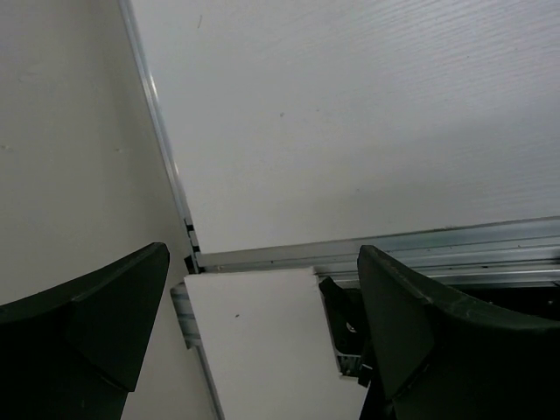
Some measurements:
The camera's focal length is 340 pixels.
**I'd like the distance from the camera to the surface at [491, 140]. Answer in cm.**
approximately 26.1 cm

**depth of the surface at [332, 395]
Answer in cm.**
approximately 39.3 cm

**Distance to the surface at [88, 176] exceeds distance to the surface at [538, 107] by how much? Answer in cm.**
approximately 16.8 cm

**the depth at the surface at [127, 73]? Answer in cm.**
approximately 45.3 cm

